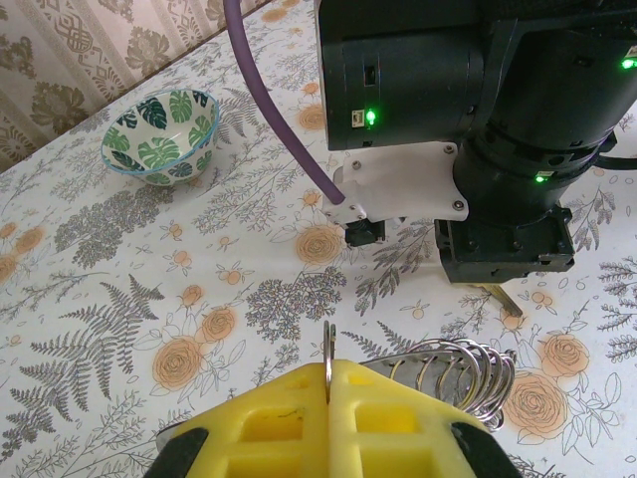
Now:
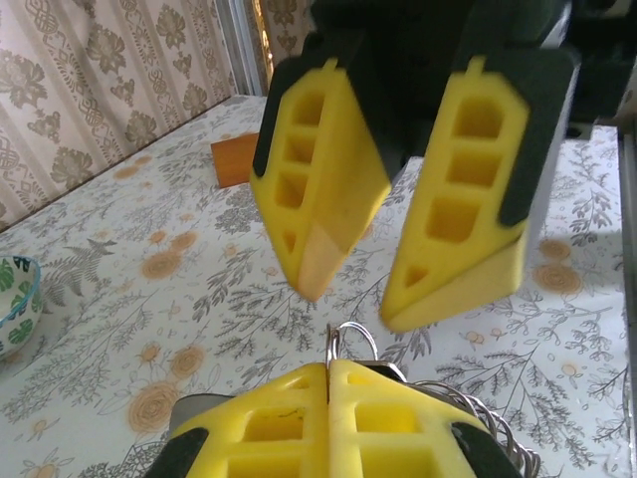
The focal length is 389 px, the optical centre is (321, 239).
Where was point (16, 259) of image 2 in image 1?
[195, 93]
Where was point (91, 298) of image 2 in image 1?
[253, 140]
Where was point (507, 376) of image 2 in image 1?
out of view
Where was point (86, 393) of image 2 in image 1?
[258, 223]
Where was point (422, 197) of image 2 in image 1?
moved
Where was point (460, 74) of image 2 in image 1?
moved
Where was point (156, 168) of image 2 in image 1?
[305, 13]
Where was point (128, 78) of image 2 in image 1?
out of view
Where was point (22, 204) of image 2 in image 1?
[181, 40]
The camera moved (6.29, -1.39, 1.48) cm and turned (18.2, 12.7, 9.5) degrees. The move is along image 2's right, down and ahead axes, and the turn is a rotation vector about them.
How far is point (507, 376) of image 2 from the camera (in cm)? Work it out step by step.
In image 1: out of view, so can't triangulate
Depth ≈ 28.4 cm
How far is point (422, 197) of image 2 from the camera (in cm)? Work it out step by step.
In image 1: it moved, so can't triangulate
Depth ≈ 9.0 cm
